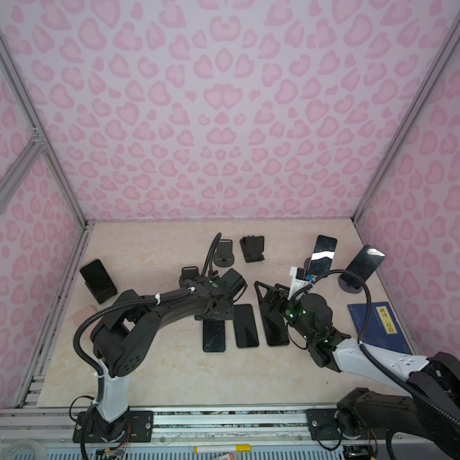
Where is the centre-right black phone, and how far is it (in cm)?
(245, 324), 92.9 cm
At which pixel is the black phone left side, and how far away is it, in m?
(97, 281), 0.923 m
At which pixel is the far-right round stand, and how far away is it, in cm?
(346, 286), 102.6 cm
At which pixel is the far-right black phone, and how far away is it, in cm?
(365, 263), 94.2 cm
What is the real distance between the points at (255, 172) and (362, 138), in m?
0.378
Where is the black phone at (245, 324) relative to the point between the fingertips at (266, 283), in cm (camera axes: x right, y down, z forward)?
-5.1, 14.0, 7.3
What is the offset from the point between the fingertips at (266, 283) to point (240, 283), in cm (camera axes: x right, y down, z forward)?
-8.8, -1.3, -9.5
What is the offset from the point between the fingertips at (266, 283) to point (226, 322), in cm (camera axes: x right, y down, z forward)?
-11.4, 13.3, 6.3
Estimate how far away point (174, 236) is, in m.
1.177
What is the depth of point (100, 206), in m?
1.204
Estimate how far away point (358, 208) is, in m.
1.220
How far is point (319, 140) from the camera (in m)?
0.998
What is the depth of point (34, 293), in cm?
93.4
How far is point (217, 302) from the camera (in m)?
0.668
